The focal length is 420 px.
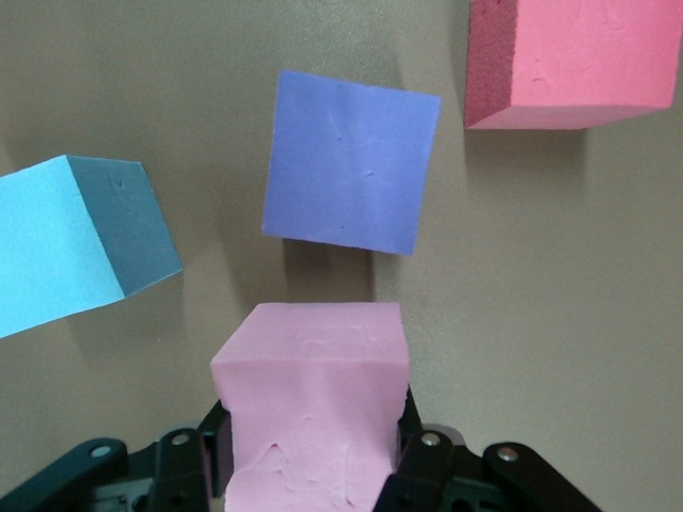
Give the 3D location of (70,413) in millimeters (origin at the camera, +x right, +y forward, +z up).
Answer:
(-159, 237, -89)

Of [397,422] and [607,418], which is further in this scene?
[607,418]

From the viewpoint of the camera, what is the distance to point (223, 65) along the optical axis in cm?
20.4

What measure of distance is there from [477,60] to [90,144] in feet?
0.643

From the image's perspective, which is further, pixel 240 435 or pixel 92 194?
pixel 92 194

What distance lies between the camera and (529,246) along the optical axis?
21.9 cm

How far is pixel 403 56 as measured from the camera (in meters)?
0.203

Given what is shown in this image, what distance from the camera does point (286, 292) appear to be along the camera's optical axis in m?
0.224

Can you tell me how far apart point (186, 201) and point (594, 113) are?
0.633 feet

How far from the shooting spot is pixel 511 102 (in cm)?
15.0

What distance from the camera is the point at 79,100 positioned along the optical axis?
0.680 ft

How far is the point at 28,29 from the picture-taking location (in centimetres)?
20.1

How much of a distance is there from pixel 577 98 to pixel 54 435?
12.39 inches

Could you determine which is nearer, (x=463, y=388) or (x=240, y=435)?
(x=240, y=435)

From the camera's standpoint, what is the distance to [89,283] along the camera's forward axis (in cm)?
16.1

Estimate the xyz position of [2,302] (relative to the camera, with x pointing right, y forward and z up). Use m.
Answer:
(-0.135, 0.162, -0.017)

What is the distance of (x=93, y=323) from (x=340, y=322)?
0.160 meters

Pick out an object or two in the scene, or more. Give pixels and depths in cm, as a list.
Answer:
- pink block (315, 405): 12.6 cm
